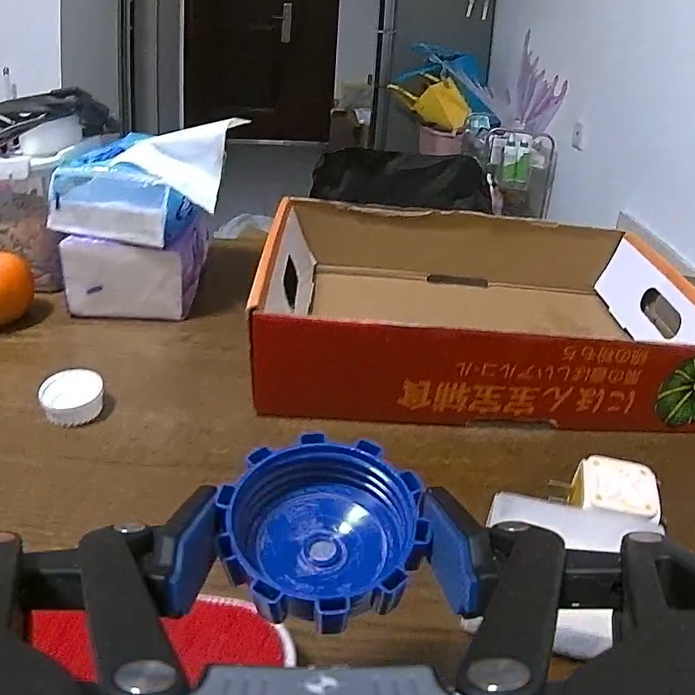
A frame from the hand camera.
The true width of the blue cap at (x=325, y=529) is 48 mm.
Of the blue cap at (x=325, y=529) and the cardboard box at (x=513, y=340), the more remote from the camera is the cardboard box.
